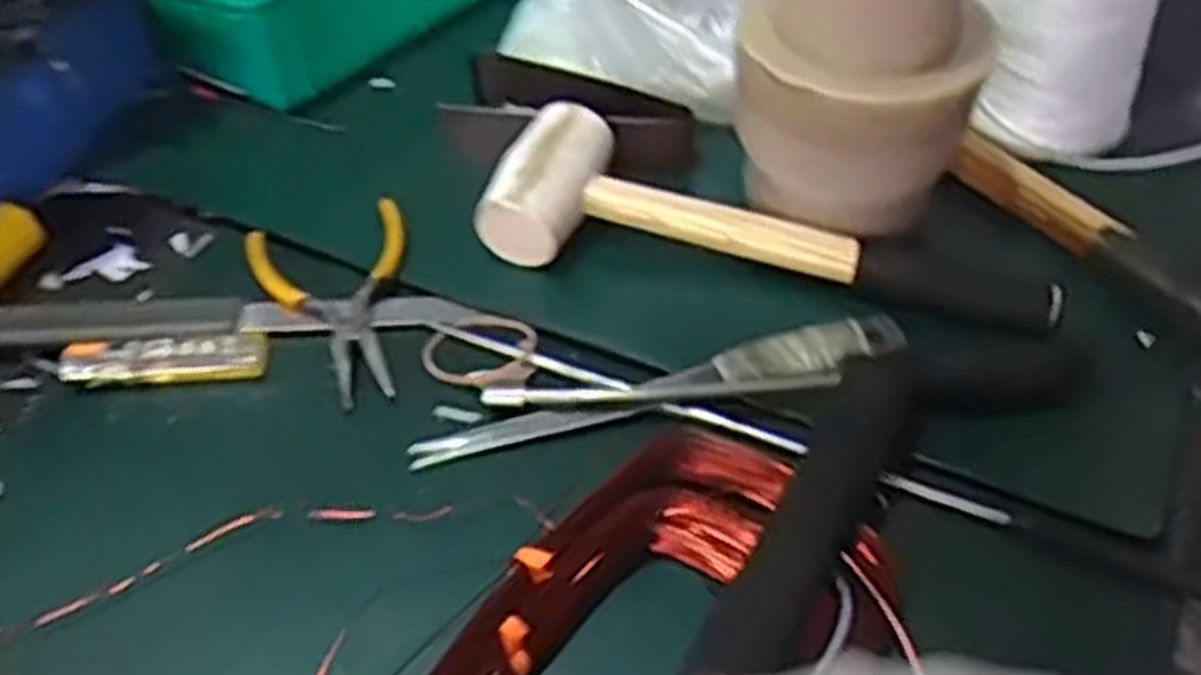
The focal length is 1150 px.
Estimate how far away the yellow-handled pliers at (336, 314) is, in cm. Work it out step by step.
Edge pixels: (388, 197), (388, 398)
Real size across the line of sight ≈ 9.3 cm
Apparent size = 398 - 197 = 201 px
Depth = focal length · real size / apparent size = 1150 · 9.3 / 201 = 53.2 cm
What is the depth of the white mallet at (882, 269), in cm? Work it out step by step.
Edge pixels: (473, 209), (1063, 288)
Real size across the line of sight ≈ 27.3 cm
Apparent size = √((1063 - 473)² + (288 - 209)²) = 595 px
Depth = focal length · real size / apparent size = 1150 · 27.3 / 595 = 52.8 cm
